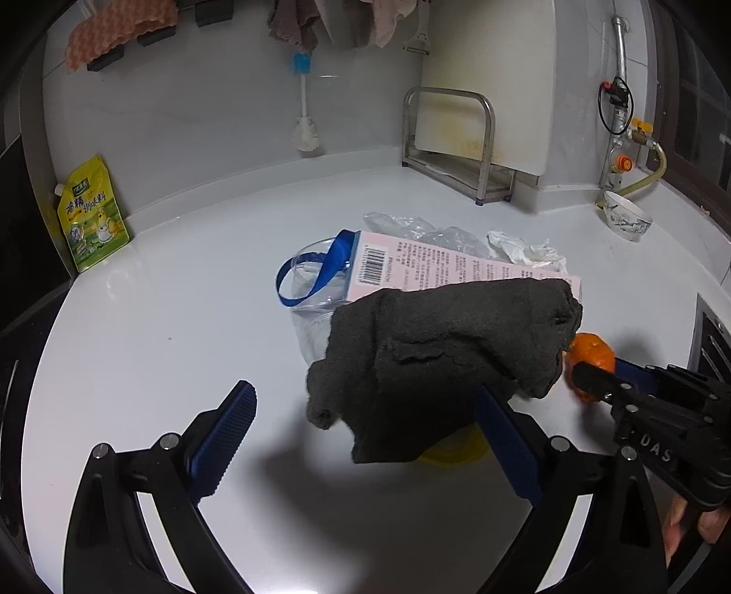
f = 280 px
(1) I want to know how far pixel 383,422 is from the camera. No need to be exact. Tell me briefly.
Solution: Measured from the camera, pixel 383,422 is 12 cm away.
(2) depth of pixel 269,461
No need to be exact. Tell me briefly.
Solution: The camera is separated from pixel 269,461 by 13 cm.
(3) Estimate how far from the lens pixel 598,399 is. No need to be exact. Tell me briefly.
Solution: The z-distance from the camera to pixel 598,399 is 12 cm.
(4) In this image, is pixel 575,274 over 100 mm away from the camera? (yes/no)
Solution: yes
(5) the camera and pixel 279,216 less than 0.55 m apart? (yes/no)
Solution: yes
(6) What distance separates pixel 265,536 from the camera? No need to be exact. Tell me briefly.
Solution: Pixel 265,536 is at a depth of 10 cm.
